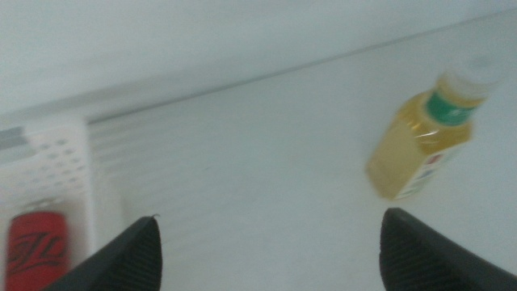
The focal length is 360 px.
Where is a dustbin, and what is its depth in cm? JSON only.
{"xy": [56, 162], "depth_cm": 35.3}
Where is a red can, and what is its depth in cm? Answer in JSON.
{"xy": [36, 250], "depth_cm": 33.9}
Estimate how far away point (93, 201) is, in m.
0.286
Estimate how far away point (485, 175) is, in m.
0.454
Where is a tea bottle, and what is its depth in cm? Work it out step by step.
Position in the image: (424, 141)
Endpoints: (410, 99), (459, 149)
Span in the image = √((459 − 410)² + (149 − 99)²) = 70 px
Actual span ≈ 6.3 cm
Depth = focal length × actual span ÷ span in the image = 360 × 6.3 ÷ 70 = 32.4 cm
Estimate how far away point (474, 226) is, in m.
0.423
